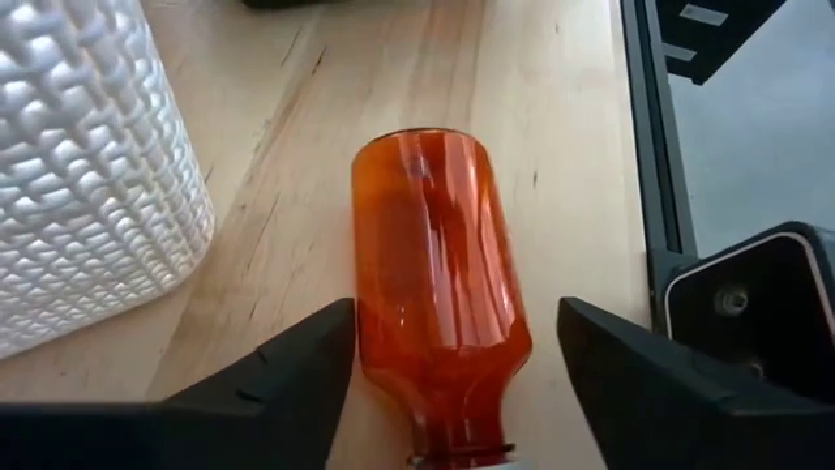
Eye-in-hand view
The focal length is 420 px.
my fingertips and the orange translucent bottle, less than 4 cm apart?
Yes
With respect to the gripper, is the shoulder located on the left or on the right?
left
